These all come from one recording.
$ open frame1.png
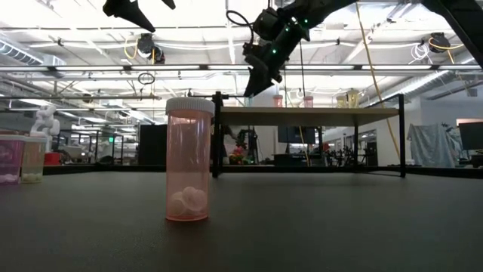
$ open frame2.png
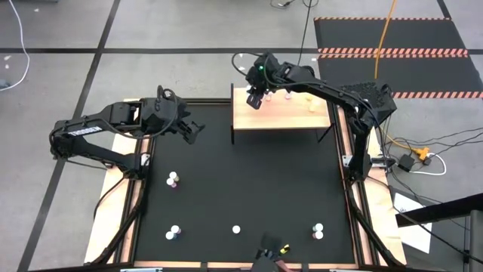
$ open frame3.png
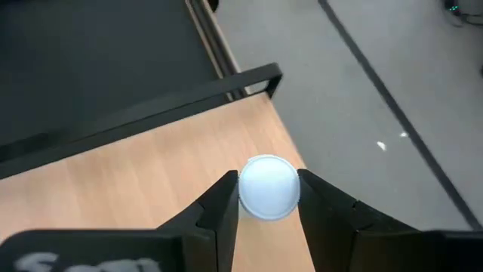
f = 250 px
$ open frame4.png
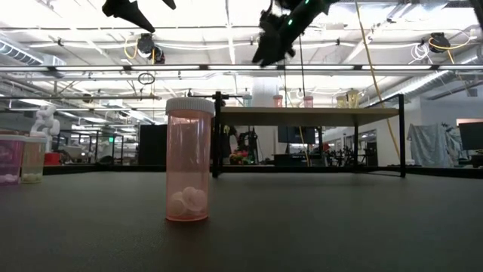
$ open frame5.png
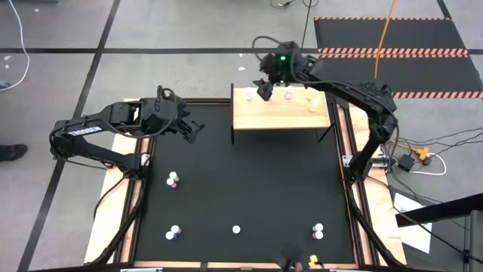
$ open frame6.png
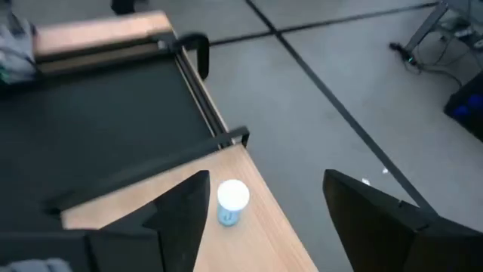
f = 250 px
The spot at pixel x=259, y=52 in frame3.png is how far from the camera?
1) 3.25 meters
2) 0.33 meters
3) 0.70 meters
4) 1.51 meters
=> 4)
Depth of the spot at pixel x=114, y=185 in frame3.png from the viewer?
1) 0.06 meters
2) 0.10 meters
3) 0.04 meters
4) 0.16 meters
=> 4)
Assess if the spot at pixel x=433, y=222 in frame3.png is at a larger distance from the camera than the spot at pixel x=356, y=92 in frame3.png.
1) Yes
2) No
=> 2)
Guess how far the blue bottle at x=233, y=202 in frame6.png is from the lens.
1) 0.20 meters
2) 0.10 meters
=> 1)
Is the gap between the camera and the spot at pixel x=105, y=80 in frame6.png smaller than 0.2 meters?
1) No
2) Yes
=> 1)
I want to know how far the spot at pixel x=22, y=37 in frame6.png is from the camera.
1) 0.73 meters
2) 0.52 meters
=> 2)
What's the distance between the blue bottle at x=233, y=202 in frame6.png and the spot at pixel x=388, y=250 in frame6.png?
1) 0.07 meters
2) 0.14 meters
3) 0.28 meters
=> 2)
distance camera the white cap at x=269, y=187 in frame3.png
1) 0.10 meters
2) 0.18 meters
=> 1)
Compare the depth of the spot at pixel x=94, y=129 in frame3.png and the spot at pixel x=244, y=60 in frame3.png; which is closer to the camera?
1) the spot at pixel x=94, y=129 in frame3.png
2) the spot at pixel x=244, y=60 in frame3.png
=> 1)
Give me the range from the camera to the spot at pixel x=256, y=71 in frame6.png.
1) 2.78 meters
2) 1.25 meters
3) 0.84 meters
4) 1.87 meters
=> 4)
